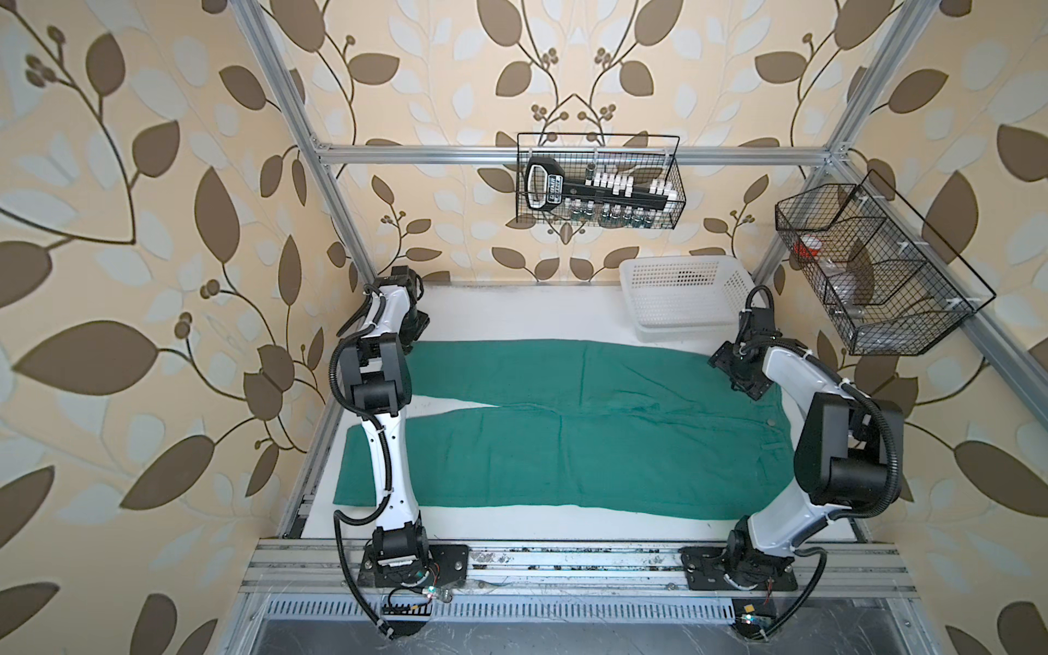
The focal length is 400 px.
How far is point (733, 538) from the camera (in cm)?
68.6
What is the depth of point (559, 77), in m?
0.822
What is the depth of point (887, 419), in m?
0.479
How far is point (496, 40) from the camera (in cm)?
77.7
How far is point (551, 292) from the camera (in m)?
1.230
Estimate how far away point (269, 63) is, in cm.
78.1
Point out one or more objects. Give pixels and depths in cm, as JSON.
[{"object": "aluminium frame back bar", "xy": [495, 155], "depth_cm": 91.9}, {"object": "black handheld tool in basket", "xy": [547, 185], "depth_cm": 86.1}, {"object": "red capped item in basket", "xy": [806, 246], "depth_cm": 82.6}]
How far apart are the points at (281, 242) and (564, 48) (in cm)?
69.9
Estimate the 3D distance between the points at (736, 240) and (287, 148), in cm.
114.5
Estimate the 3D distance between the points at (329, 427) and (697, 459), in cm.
87.0
